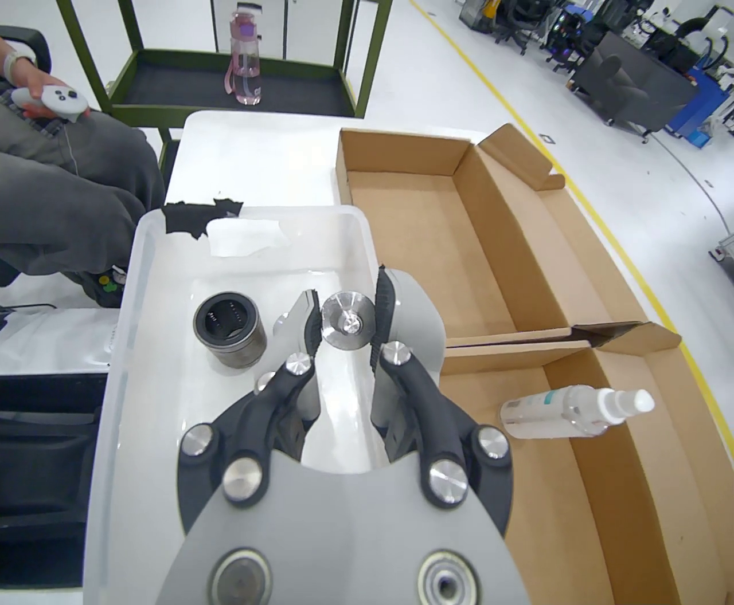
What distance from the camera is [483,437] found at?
0.07 metres

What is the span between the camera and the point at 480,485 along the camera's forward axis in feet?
0.20

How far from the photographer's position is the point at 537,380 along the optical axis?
0.32 meters

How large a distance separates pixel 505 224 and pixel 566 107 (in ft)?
10.52

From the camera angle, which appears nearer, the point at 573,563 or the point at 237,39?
the point at 573,563

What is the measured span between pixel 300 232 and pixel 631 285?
5.982 ft

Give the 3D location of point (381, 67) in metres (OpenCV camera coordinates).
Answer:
(0.167, -1.712, 2.024)

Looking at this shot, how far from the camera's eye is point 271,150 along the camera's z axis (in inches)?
17.29

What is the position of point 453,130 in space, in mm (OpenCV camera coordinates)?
(199, -337, 562)

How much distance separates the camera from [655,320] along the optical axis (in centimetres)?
124.5

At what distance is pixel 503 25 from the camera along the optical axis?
2991 mm

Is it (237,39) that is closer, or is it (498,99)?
(237,39)

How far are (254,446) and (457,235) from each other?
0.41 meters

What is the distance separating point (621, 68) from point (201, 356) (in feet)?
12.67

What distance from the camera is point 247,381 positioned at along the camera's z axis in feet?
0.89

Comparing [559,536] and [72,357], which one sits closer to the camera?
[559,536]

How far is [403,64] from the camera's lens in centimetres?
213.5
